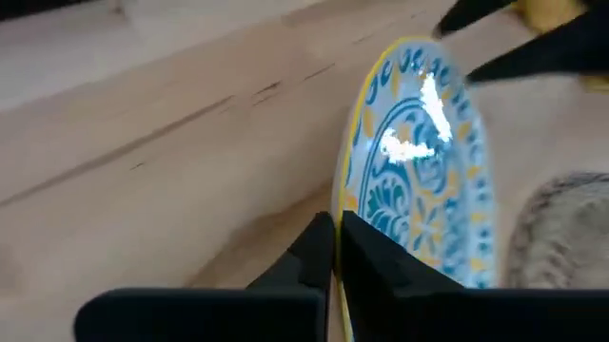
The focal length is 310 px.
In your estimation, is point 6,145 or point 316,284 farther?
point 6,145

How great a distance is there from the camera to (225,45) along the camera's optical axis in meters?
0.22

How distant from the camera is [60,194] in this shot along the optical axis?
0.16 m

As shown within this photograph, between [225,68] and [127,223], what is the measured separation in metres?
0.12

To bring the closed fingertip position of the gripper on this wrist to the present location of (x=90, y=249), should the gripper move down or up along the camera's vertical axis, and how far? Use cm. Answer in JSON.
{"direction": "down", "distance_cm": 2.0}

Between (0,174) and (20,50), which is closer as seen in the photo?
(0,174)

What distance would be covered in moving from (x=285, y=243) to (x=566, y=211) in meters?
0.29

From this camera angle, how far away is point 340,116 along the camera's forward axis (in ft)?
0.79

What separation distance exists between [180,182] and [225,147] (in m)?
0.04

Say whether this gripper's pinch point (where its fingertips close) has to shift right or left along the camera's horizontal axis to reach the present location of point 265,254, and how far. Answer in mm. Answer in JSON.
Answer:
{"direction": "left", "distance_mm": 36}

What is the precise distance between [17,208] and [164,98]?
3.76 inches

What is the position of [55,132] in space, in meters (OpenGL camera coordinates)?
(-0.140, 0.023, -0.169)

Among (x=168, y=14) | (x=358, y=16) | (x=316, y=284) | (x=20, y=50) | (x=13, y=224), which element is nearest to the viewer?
(x=316, y=284)

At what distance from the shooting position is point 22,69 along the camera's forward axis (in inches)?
6.80

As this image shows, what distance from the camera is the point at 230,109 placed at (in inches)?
8.28

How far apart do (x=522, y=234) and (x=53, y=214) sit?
1.136ft

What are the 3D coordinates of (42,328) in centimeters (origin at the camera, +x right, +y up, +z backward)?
(-12.4, -7.2, -14.3)

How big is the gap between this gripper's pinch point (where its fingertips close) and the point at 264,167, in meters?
0.11

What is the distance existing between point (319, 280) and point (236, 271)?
0.436 ft

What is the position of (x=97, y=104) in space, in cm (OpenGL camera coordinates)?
(-12.4, 4.1, -18.1)

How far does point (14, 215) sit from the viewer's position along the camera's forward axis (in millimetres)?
152

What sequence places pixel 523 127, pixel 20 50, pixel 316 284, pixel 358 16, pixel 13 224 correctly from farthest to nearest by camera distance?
1. pixel 523 127
2. pixel 358 16
3. pixel 20 50
4. pixel 13 224
5. pixel 316 284

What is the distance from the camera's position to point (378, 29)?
0.944 feet

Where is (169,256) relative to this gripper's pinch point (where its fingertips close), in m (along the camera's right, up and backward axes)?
(-0.087, -0.027, -0.061)

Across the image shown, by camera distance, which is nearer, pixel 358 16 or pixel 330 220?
pixel 330 220

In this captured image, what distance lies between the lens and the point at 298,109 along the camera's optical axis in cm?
23.0

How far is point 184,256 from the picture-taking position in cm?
17.3
